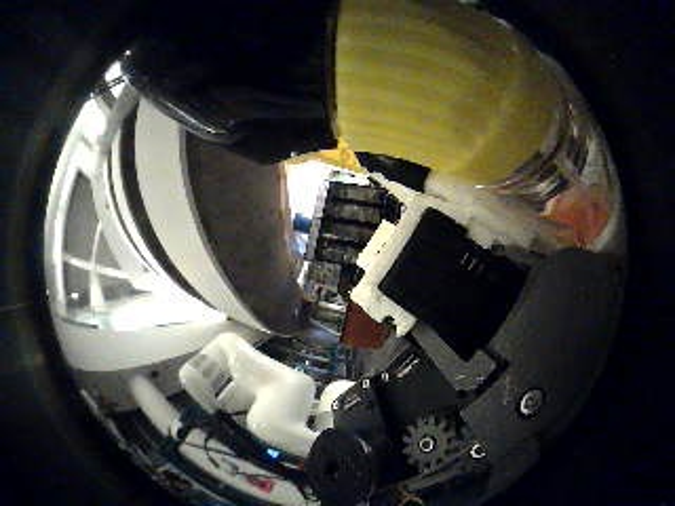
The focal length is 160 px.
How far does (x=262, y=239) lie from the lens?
2.341m

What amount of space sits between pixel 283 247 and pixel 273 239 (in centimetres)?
41.9

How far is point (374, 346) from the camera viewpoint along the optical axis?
2481 millimetres

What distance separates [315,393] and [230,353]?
199 millimetres

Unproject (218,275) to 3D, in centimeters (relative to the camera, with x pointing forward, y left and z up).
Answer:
(159.3, 138.2, -30.3)

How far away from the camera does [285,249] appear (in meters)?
3.114

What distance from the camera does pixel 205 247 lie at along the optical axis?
4.450 feet

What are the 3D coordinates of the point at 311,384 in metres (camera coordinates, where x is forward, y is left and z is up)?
(0.249, 0.049, -0.264)

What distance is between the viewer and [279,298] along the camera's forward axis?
3179mm

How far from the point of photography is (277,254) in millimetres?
2839

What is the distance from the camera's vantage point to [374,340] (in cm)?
247.2

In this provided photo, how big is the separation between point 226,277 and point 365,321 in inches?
84.73

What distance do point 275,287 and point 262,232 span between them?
1.188 m

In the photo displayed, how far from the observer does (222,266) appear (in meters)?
1.630

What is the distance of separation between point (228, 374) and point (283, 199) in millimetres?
2824

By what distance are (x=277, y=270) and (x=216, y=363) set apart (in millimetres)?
2828

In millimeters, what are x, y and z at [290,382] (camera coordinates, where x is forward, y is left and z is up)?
(226, 83, -239)

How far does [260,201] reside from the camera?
211.1cm
